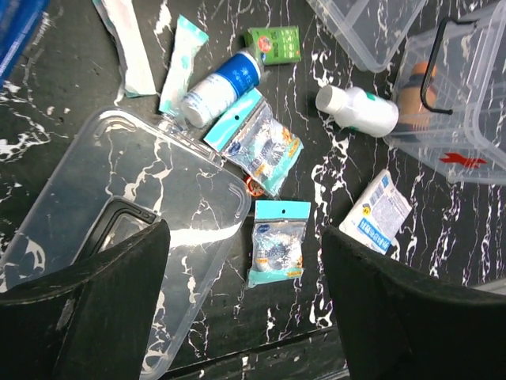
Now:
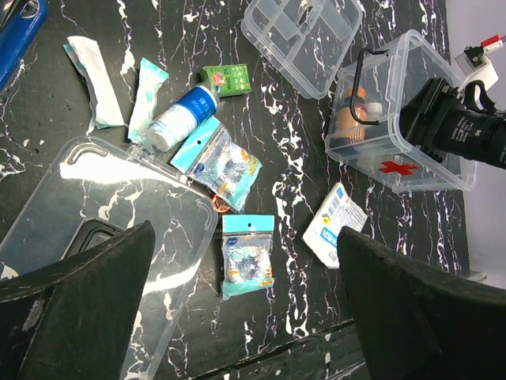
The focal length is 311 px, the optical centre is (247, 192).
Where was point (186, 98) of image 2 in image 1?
[227, 67]
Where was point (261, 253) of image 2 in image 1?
[293, 242]
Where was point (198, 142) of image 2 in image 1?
[236, 117]
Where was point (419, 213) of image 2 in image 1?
[468, 206]
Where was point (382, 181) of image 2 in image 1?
[433, 167]
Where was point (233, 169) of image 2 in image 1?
[271, 150]
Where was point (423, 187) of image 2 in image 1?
[485, 180]
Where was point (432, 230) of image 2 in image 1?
[480, 226]
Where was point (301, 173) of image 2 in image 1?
[345, 157]
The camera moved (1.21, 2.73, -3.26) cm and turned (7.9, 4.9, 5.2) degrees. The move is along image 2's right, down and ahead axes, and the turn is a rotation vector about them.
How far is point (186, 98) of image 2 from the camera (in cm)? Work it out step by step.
Match in image 1: (227, 67)
Lens distortion: small
Without the rotation = (227, 67) rotated by (-7.9, -4.9, -5.2) degrees = (193, 117)
Disparity in y = 117 - 98 = 19 px
Pixels from centre = 117 - 192 = -75 px
Depth = (focal length × move down - pixels from centre × move ahead) / disparity = (311 × 2.73 - (-75) × (-3.26)) / 19 = (849.03 - 244.5) / 19 = 604.53 / 19 = 31.8 cm
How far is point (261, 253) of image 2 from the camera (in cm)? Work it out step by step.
Match in image 1: (293, 242)
Lens distortion: small
Without the rotation = (293, 242) rotated by (-7.9, -4.9, -5.2) degrees = (274, 283)
Disparity in y = 283 - 253 = 30 px
Pixels from centre = 283 - 192 = 91 px
Depth = (focal length × move down - pixels from centre × move ahead) / disparity = (311 × 2.73 - 91 × (-3.26)) / 30 = (849.03 - (-296.66)) / 30 = 1145.69 / 30 = 38.2 cm
